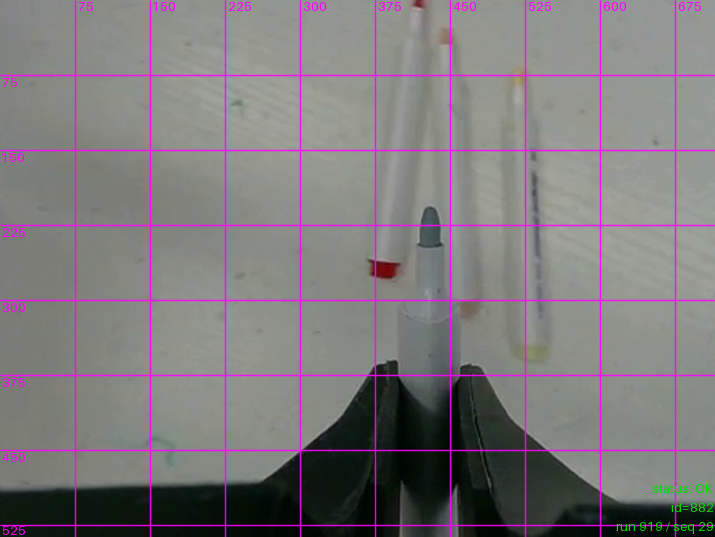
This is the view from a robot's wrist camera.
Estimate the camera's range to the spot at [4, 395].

I'd estimate 29.5 cm.

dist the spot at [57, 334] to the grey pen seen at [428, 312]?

Just about 22.0 cm.

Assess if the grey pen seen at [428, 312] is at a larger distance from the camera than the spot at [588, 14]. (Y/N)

N.

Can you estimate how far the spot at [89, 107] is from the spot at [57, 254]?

roughly 6.3 cm

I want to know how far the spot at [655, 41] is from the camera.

23.3 cm from the camera.

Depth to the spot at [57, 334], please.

It's 28.9 cm away.

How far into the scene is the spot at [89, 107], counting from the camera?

28.2 cm from the camera.

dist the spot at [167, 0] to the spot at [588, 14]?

It comes to 17.0 cm.

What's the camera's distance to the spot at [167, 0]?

Approximately 27.3 cm.

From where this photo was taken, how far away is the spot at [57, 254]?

I'd say 28.7 cm.

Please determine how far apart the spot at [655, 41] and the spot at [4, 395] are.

Roughly 30.8 cm in a straight line.

